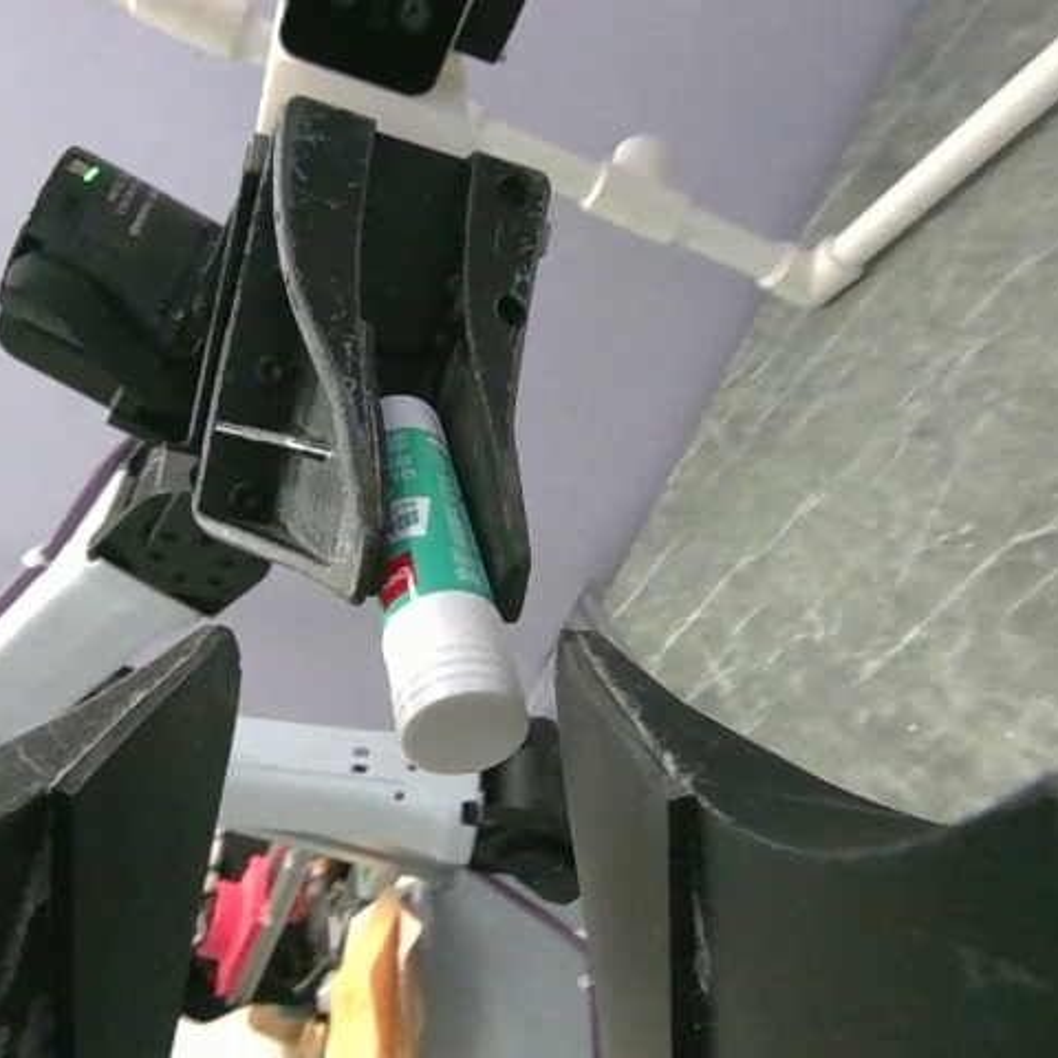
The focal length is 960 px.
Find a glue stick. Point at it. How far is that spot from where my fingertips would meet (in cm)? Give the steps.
Where the fingertips would meet: pixel (399, 645), depth ≈ 14.9 cm
Glue stick: pixel (461, 706), depth ≈ 13.8 cm
Forward = object depth - fingertip depth = 13.8 - 14.9 = -1.1 cm
Right of the fingertips ≈ 0.9 cm
Down from the fingertips ≈ 0.8 cm
Distance = sqrt(forward^2 + right^2 + down^2) = sqrt((-1.1)^2 + 0.9^2 + 0.8^2) = 1.6 cm
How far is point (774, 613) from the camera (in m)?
0.60
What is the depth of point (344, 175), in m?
0.21
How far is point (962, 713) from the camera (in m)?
0.44
